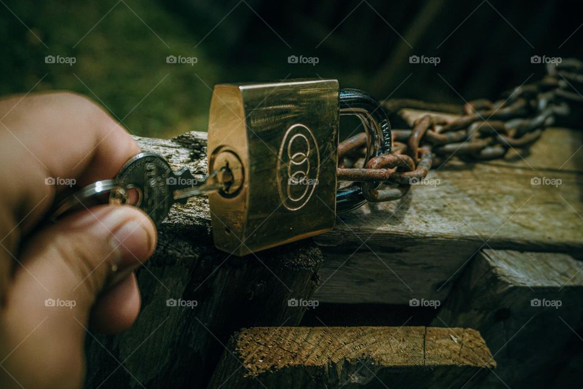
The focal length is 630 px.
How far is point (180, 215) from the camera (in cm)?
20.2
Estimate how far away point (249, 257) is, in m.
0.198
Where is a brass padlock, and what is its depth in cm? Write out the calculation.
Location: (282, 160)
Opposite edges: (220, 247), (337, 81)
Span in the image = √((337 - 220)² + (247 - 81)²) = 203 px
True span ≈ 6.2 cm
Depth = focal length × true span / span in the image = 630 × 6.2 / 203 = 19.2 cm
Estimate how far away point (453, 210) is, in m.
0.262
